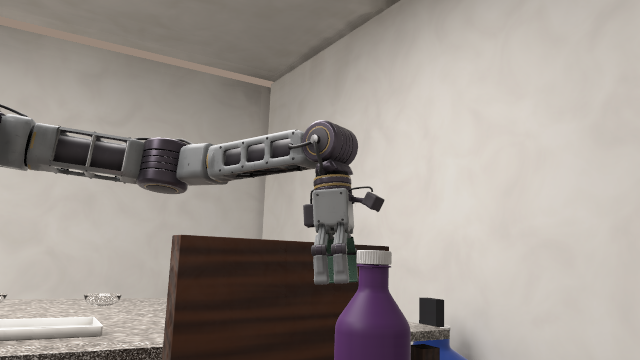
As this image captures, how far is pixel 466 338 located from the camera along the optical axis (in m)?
2.593

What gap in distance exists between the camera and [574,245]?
2.144 metres

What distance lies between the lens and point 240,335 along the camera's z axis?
0.910 meters

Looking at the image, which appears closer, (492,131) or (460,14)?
(492,131)

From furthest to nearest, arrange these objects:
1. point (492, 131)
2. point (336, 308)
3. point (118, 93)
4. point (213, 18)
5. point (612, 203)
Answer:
point (118, 93)
point (213, 18)
point (492, 131)
point (612, 203)
point (336, 308)

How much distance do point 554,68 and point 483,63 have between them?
1.482 feet

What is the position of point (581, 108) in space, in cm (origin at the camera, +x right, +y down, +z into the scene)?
(117.8, -32.2, 218.9)

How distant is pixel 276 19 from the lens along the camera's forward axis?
12.743ft

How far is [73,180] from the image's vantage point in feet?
13.799

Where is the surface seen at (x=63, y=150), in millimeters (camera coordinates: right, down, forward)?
(-503, -58, 952)

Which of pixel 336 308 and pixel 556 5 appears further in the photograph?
pixel 556 5

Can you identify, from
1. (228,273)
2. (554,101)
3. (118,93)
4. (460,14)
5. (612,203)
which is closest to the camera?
(228,273)

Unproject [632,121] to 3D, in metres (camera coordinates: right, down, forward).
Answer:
(1.283, -0.240, 1.994)

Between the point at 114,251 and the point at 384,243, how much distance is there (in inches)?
98.23

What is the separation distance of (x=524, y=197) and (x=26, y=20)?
4.106 meters

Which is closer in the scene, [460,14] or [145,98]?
[460,14]

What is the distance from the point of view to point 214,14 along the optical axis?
151.26 inches

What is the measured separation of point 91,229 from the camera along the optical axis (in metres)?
4.235

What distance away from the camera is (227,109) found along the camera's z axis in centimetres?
502.6

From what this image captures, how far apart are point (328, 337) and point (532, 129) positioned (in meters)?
1.820

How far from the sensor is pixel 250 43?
434.5cm

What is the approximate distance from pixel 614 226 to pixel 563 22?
0.993 m

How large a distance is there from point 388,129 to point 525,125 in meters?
1.098
